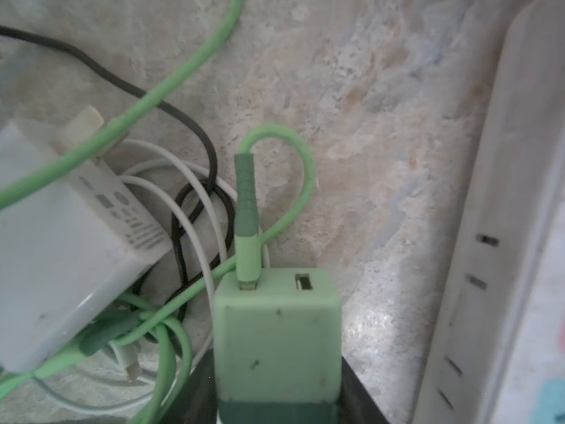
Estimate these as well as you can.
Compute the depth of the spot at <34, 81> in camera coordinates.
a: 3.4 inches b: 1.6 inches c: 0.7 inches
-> a
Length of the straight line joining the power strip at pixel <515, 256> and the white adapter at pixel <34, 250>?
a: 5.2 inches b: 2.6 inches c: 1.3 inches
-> a
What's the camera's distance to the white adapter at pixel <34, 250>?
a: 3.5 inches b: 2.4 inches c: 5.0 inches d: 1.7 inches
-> b
